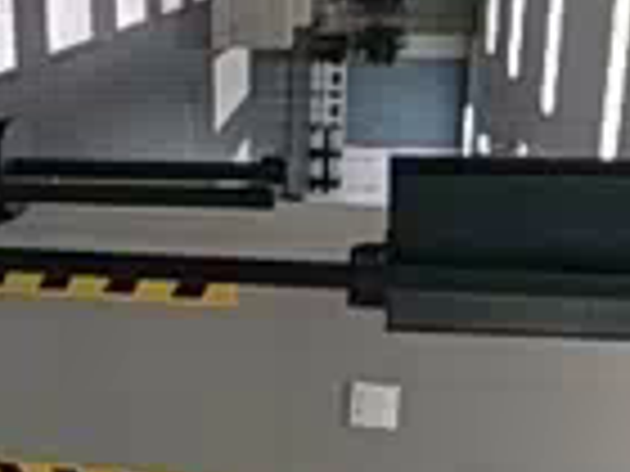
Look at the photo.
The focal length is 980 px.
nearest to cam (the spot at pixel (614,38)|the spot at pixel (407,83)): The spot at pixel (614,38).
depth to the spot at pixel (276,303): 261 cm.
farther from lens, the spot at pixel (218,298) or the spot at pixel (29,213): The spot at pixel (29,213).
